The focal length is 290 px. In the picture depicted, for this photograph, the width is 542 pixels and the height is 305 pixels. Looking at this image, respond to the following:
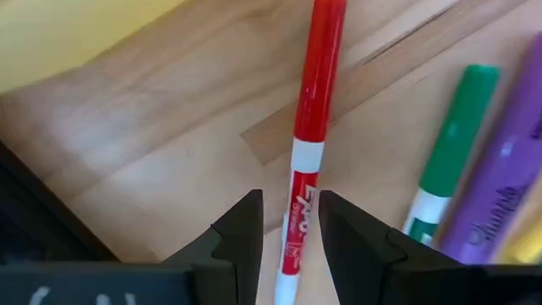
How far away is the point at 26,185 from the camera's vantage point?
11.9 centimetres

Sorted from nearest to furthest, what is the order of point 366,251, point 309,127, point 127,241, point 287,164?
point 366,251 → point 309,127 → point 287,164 → point 127,241

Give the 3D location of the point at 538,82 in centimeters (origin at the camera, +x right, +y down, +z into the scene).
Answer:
(8.1, -2.1, 8.8)

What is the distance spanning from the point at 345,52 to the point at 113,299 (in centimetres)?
9.5

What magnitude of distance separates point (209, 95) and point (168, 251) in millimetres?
83

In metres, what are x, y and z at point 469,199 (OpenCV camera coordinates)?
(0.075, 0.018, 0.109)

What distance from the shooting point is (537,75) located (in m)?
0.088

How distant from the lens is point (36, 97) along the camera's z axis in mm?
113

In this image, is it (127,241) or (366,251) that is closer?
(366,251)

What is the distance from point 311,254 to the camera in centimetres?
13.9

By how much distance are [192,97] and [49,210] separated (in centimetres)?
8.0

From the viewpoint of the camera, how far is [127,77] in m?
0.108

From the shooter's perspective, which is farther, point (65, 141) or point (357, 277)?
point (65, 141)

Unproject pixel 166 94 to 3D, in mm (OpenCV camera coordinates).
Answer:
(-40, -22, 110)

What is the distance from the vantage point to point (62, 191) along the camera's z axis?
13.1 cm

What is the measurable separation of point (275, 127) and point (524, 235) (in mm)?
115

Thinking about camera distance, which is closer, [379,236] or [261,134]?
[379,236]

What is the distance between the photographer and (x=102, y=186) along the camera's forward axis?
0.129m

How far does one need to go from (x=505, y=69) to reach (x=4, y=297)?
139 millimetres

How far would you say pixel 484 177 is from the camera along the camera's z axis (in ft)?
0.339

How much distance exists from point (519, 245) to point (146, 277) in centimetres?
15.2

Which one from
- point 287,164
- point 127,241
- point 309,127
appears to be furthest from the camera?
point 127,241

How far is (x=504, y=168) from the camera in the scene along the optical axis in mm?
99
